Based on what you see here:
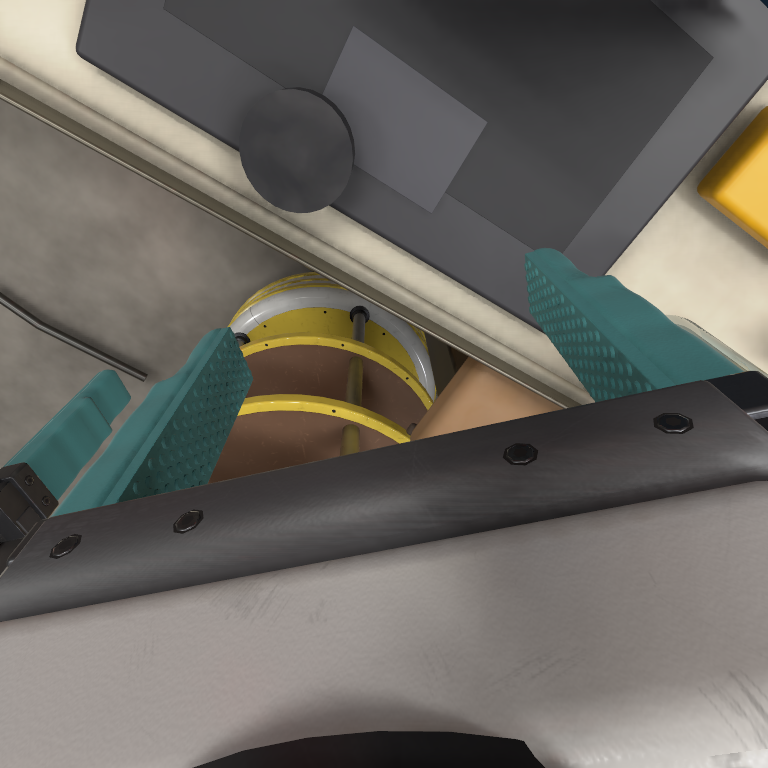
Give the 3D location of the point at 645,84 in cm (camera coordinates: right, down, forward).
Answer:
(19.9, -22.8, 37.0)

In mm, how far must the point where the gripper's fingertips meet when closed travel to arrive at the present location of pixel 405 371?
786

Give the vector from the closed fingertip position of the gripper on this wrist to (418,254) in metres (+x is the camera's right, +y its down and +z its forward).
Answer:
(0.032, -0.091, 0.250)

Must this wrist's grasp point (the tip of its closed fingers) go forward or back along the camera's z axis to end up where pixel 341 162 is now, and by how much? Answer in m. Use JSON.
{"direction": "forward", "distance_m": 0.185}

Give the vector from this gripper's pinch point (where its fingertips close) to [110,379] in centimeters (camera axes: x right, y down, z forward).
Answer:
(-16.8, 2.1, 11.7)

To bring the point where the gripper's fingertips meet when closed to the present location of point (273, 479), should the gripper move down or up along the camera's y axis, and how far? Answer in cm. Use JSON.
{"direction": "down", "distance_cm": 3.9}

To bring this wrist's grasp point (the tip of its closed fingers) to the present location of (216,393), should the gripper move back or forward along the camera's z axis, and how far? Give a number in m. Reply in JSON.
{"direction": "back", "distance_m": 0.024}

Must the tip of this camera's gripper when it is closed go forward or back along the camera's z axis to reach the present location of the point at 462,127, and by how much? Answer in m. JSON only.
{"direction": "forward", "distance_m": 0.198}

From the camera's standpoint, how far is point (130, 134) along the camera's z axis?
39.2cm

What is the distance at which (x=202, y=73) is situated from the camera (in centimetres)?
36.3

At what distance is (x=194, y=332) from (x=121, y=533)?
56.00 inches

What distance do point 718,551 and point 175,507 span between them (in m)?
0.073

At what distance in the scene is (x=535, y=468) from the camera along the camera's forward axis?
0.065 metres

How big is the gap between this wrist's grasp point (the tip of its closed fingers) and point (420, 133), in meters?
0.266

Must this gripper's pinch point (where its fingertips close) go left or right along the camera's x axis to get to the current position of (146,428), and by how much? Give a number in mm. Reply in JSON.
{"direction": "left", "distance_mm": 60}

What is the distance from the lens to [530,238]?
428 mm

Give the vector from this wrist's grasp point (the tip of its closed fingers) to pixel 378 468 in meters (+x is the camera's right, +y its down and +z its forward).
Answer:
(0.001, 0.037, -0.111)

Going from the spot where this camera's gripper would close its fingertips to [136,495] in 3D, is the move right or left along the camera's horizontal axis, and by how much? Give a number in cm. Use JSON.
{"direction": "left", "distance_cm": 5.5}

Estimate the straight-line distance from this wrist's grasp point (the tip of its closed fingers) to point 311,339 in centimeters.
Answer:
75.9

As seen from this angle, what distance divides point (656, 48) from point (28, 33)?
0.470m
